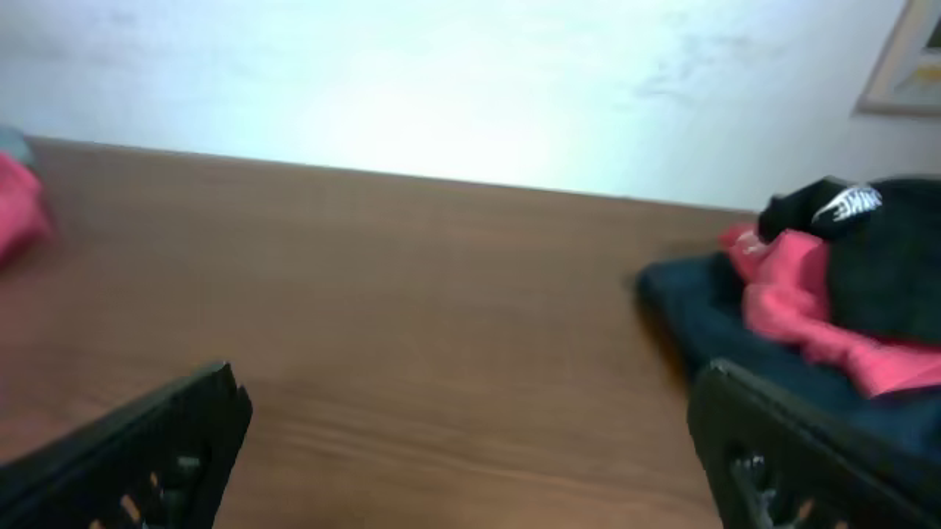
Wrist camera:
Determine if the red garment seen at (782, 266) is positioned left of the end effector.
No
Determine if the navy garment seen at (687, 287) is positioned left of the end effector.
No
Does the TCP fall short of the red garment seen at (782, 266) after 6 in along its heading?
Yes
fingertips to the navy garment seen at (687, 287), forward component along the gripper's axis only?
Approx. 273 mm
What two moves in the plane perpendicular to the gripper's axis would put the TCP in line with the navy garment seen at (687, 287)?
178 mm right; 107 mm down
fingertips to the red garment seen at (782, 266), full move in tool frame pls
217 mm right; 67 mm down; 226 mm forward
